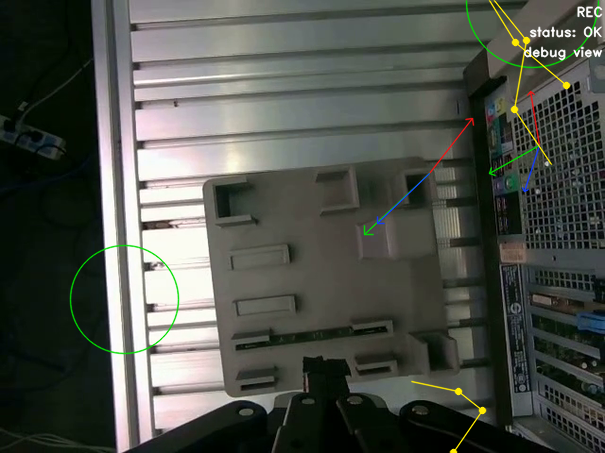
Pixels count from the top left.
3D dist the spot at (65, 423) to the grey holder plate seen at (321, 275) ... 47.6 inches
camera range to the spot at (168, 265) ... 14.3 inches
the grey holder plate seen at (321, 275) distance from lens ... 14.0 inches
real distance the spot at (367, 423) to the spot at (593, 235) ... 9.0 inches
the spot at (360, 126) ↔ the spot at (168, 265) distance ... 9.1 inches
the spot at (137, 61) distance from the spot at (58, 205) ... 39.1 inches
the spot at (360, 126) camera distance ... 14.6 inches
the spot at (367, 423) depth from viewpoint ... 3.7 inches
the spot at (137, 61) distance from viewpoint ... 14.5 inches
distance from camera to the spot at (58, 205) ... 45.6 inches
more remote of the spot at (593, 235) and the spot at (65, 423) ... the spot at (65, 423)
